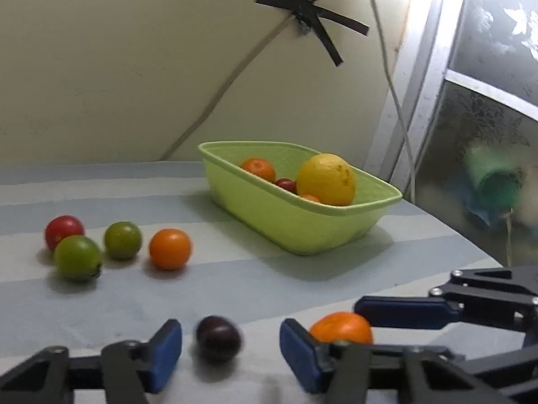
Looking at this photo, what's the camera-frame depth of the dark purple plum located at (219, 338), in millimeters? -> It's 160 mm away.
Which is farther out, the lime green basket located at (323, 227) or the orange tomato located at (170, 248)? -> Probably the lime green basket.
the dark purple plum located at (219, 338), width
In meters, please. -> Best guess: 0.023 m.
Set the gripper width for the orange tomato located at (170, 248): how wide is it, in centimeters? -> It measures about 3.1 cm.
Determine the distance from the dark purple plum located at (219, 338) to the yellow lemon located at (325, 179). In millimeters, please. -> Best guess: 218 mm.
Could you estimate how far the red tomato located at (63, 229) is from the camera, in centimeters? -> I'd say 20.9 cm.
